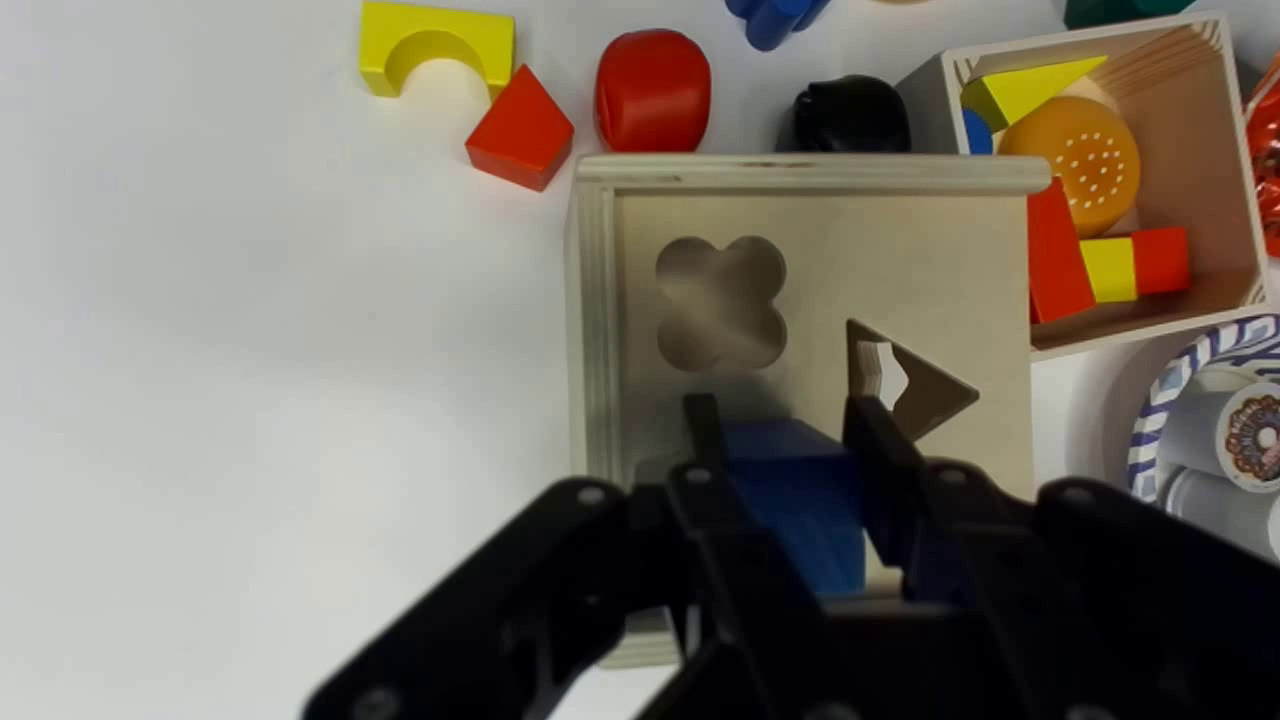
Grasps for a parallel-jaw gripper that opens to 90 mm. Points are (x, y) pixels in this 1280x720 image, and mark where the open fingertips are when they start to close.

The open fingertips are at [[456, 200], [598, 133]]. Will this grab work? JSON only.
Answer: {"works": true}

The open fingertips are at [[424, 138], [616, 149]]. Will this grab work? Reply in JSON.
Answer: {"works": true}

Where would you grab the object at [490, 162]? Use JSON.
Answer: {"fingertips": [[465, 126], [588, 162]]}

